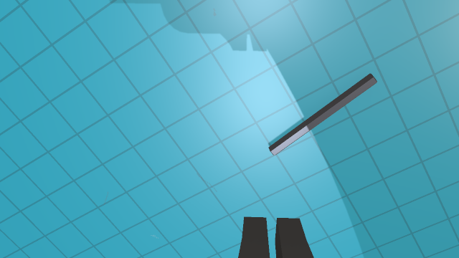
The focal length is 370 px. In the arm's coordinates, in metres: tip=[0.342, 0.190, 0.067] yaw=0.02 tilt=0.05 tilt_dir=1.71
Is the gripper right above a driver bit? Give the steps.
Driver bit: pixel (323, 114)
Where the gripper would land: (260, 110)
Error right in the picture ≈ 0.034 m
Error up in the picture ≈ 0.000 m
Picture right, in the arm's axes = (cos(yaw), sin(yaw)) = (cos(0.02), sin(0.02)) = (1.000, 0.020)
Picture up, in the arm's axes = (-sin(yaw), cos(yaw)) = (-0.020, 1.000)
Move = error right · picture right + error up · picture up = 0.034 · (1.000, 0.020) + 0.000 · (-0.020, 1.000) = (0.034, 0.001) m
Target = tip + move = (0.342, 0.190) + (0.034, 0.001) = (0.376, 0.191) m
Distance to move = √(0.034² + 0.001²) = 0.034 m
Lined up (within 0.02 m)? 0.034 ≥ 0.02, so no
